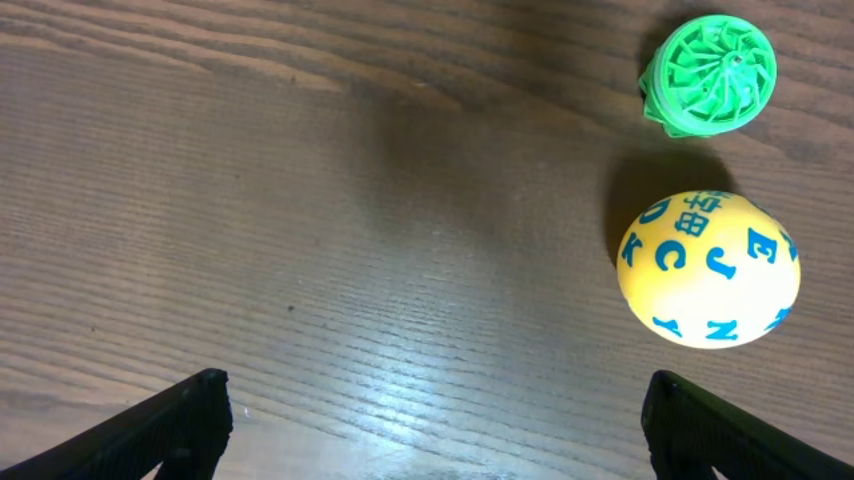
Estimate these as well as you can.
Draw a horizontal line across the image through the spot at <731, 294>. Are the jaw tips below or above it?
Below
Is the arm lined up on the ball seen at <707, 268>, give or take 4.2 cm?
No
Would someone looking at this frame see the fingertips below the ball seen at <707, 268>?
Yes
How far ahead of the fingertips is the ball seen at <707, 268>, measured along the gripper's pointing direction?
6.6 cm
